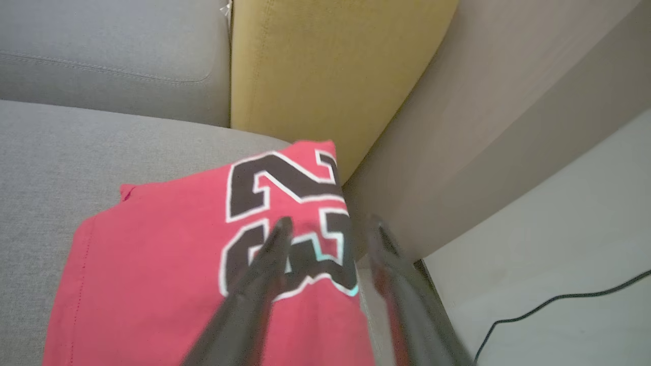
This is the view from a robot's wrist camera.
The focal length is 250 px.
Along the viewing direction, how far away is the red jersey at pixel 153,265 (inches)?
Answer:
The red jersey at pixel 153,265 lies at roughly 6.3 inches from the camera.
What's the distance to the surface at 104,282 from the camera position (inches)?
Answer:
Along the camera's viewing axis, the surface at 104,282 is 6.4 inches out.
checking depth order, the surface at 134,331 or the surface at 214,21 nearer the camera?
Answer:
Between the surface at 134,331 and the surface at 214,21, the one that comes first in depth is the surface at 134,331.
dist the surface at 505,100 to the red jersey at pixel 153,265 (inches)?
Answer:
The distance of the surface at 505,100 from the red jersey at pixel 153,265 is about 17.3 inches.
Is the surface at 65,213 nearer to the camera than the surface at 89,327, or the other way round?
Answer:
In this photo, of the surface at 89,327 and the surface at 65,213, the one closer to the camera is the surface at 89,327.
